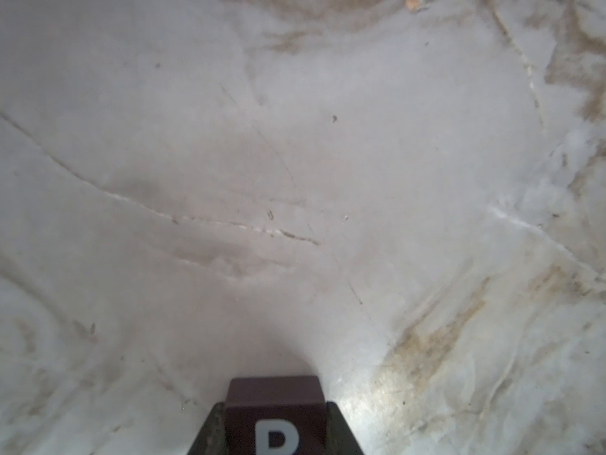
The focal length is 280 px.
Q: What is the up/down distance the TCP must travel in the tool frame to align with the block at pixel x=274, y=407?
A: 0.016 meters up.
